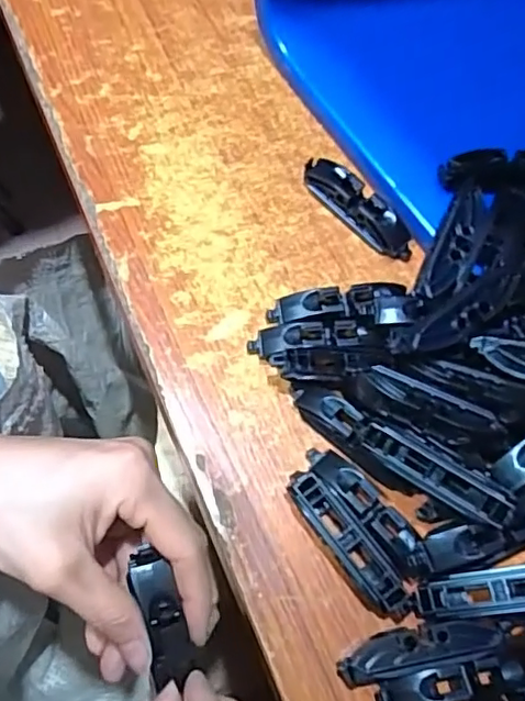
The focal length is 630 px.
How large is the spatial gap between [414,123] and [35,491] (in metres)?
0.40

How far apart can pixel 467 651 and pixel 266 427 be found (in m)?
0.14

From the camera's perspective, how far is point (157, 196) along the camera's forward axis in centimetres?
38.7

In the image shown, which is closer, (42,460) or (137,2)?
(42,460)

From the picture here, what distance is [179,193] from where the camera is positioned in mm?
390

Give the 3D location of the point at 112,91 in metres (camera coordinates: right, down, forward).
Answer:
(-0.099, -0.167, 0.411)

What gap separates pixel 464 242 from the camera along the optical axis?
14.39 inches

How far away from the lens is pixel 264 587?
0.31 m

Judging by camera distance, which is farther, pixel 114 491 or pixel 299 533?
pixel 299 533

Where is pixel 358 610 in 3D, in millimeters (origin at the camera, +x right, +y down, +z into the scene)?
(47, 130, 312)

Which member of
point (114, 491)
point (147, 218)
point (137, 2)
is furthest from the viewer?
point (137, 2)

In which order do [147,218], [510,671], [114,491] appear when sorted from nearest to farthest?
[114,491]
[510,671]
[147,218]

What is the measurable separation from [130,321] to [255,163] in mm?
134

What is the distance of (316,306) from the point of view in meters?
0.35

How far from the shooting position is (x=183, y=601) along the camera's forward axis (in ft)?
0.77

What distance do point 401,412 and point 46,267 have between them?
0.30 metres

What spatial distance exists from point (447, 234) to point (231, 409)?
15.5 cm

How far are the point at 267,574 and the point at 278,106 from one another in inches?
11.63

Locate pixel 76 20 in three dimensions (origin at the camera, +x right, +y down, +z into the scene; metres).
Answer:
(-0.127, -0.221, 0.428)

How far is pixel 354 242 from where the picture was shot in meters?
0.39

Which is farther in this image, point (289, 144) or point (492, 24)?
point (492, 24)

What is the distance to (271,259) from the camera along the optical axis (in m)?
0.38

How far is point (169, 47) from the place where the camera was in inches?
16.94
